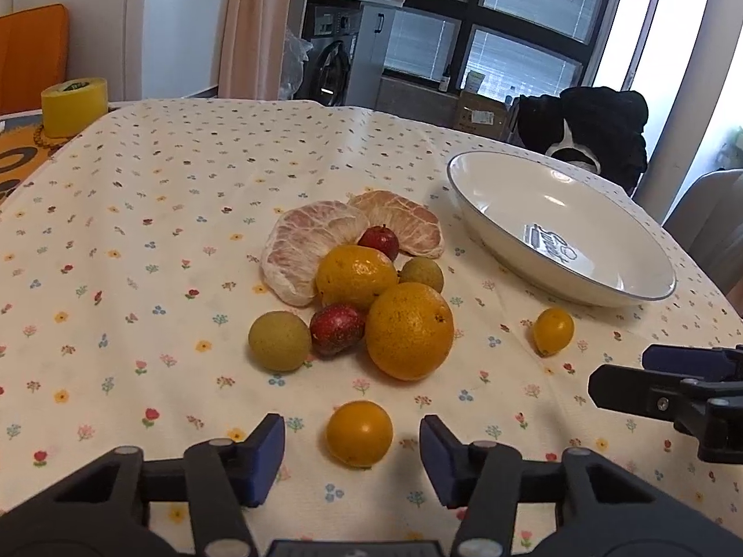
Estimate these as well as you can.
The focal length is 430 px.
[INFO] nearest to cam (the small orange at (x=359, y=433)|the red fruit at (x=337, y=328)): small orange
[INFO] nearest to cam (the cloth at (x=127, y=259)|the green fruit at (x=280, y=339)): green fruit
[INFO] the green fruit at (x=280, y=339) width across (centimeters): 2.8
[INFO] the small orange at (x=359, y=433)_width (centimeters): 2.5
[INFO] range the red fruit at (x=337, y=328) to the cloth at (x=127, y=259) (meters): 0.126
